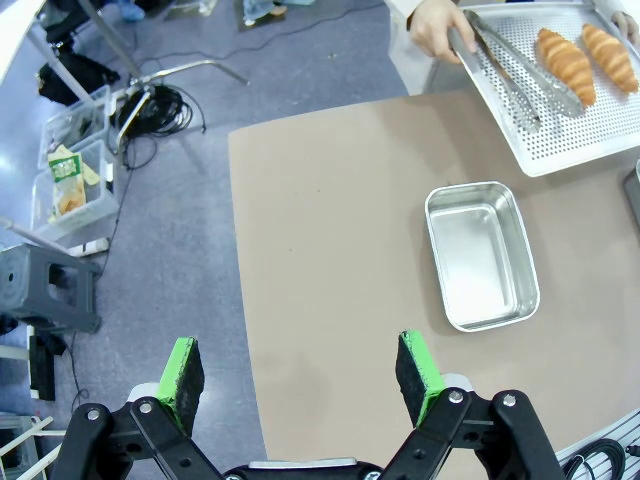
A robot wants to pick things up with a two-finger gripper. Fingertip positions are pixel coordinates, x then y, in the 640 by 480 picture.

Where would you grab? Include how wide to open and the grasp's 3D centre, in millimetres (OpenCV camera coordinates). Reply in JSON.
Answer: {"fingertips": [[496, 235], [533, 245]], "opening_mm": 58, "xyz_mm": [267, -7, 447]}

